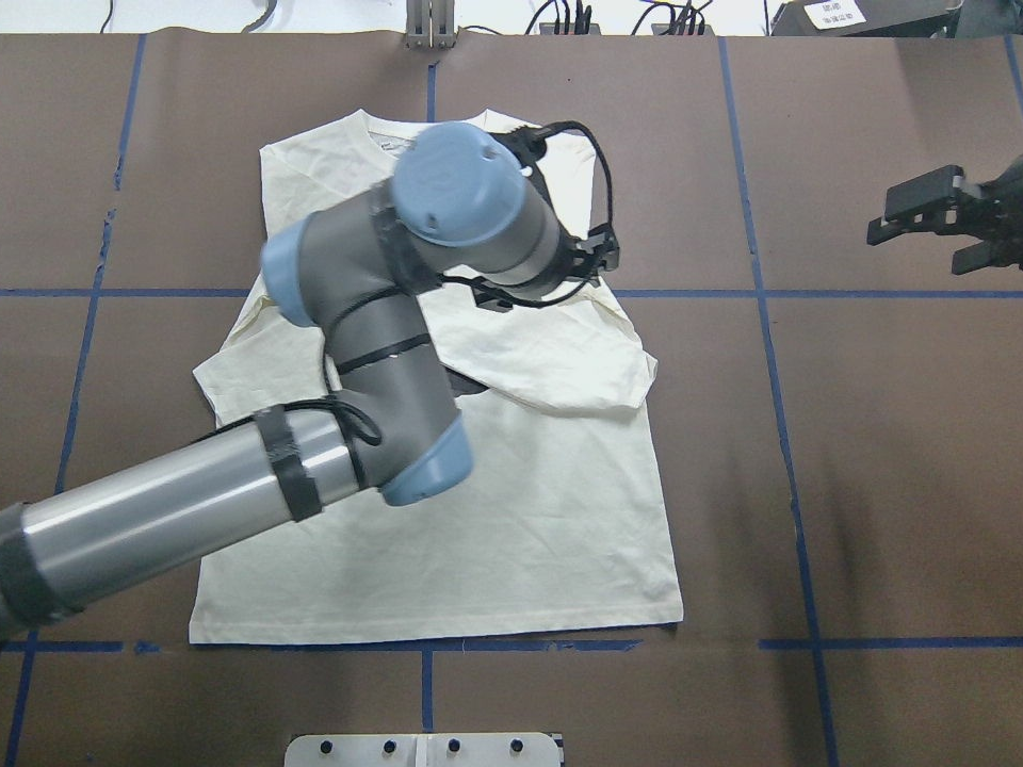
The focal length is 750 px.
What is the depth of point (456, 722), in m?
0.731
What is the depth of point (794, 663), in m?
0.759
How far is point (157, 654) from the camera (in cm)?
75.1
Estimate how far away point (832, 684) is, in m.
0.748
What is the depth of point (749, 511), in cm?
81.0
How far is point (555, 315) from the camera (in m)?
0.885
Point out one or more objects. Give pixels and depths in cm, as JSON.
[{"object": "aluminium frame post", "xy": [431, 25], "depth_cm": 99.1}]
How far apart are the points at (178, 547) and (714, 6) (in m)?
1.180
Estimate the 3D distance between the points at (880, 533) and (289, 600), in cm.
63.3
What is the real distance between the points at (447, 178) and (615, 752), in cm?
57.6
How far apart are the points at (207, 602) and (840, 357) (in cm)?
75.8
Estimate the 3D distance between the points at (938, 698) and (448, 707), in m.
0.491
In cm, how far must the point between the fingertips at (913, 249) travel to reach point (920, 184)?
10.3
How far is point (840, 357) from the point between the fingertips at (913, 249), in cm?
23.6
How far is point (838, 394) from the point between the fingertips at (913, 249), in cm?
24.1
